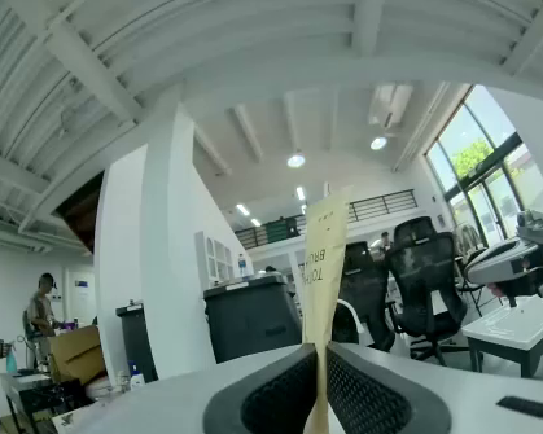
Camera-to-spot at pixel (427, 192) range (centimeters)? 523
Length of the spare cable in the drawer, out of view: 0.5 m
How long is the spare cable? The spare cable is 0.5 m long.
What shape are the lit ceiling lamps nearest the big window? Round
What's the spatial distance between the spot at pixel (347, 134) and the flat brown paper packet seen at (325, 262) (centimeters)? 650
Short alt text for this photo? Robot gripper in a bright white workspace
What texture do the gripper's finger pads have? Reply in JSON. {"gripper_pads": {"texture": "small raised bumps in a grid"}}
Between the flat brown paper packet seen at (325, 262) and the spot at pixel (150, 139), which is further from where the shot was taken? spot at pixel (150, 139)
